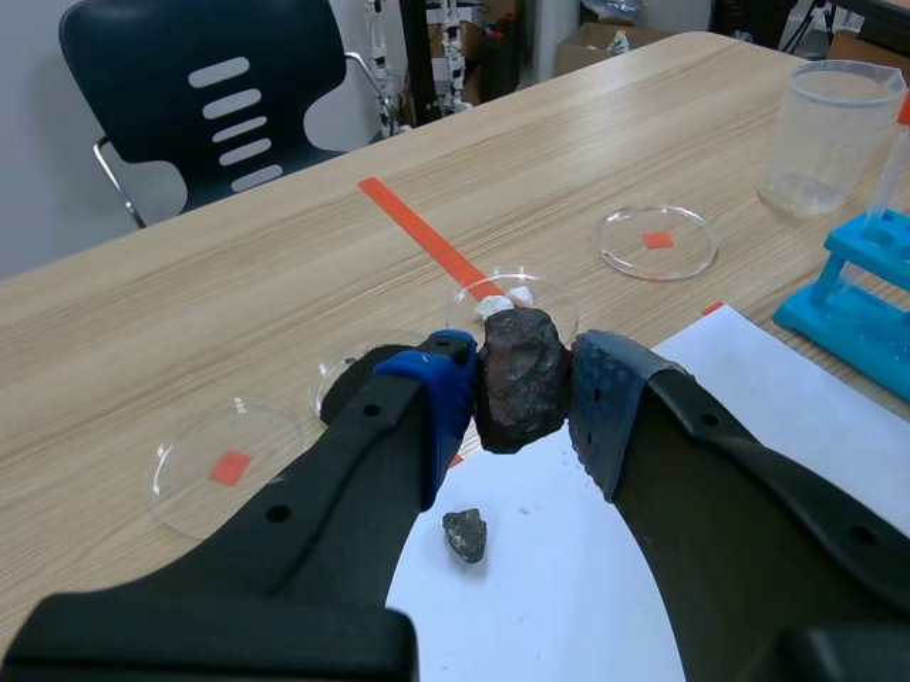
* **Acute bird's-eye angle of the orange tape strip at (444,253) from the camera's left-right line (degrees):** 56
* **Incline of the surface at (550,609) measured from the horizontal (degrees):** 0
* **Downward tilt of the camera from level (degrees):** 46
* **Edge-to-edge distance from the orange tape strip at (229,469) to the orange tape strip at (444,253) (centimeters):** 19.2
